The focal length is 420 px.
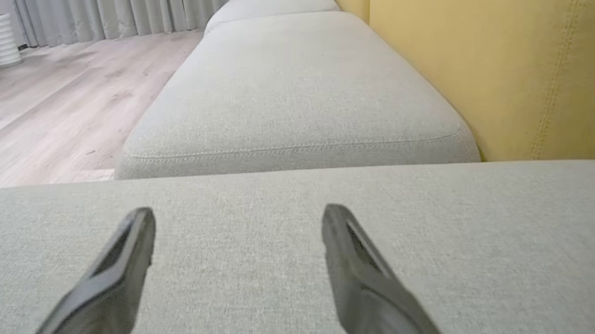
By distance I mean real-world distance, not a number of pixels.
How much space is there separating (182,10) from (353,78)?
10.367 feet

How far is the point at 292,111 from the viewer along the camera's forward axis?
26.32 inches

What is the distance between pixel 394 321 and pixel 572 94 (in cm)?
57.6

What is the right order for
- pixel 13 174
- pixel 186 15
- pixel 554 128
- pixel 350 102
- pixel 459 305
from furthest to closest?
1. pixel 186 15
2. pixel 13 174
3. pixel 350 102
4. pixel 554 128
5. pixel 459 305

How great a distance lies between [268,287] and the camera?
0.288 m

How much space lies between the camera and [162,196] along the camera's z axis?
420mm

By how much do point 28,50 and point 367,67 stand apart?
364.4cm

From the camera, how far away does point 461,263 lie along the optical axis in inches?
12.28

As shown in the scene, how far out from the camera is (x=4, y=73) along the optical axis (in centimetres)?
268.8

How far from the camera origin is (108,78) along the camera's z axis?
7.674 feet

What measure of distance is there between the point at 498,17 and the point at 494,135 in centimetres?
16.5

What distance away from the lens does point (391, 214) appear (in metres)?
0.371

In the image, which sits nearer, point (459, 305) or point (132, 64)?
point (459, 305)

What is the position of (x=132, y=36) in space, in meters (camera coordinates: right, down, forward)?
(-1.451, -1.157, 3.539)

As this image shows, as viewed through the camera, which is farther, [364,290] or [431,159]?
[431,159]

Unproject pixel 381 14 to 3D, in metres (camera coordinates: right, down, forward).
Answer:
(0.251, -0.468, 1.353)

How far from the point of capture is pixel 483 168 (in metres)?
0.470

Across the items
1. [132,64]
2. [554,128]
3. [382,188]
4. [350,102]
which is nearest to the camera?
[382,188]

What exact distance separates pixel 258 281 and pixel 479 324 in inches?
5.52

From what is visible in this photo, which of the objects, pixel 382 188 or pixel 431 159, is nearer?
pixel 382 188

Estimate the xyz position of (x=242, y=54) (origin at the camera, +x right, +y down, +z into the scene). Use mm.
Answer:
(-132, -267, 993)

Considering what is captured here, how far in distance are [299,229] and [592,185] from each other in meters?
0.282

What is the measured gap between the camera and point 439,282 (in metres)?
0.294
